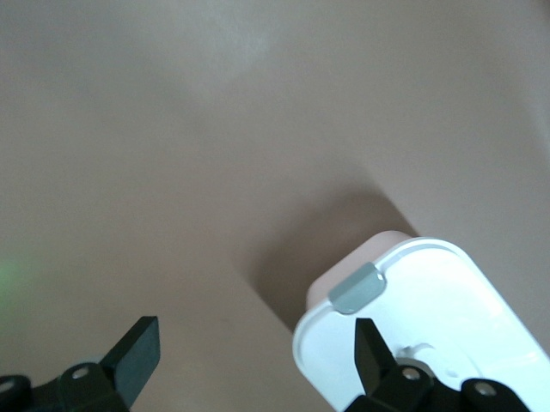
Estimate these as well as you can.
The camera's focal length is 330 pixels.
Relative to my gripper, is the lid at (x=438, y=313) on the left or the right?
From what I can see, right.
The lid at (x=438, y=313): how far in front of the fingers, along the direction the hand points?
Roughly 21.2cm ahead of the tips.
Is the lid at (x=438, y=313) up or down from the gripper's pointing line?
The gripper should go down.
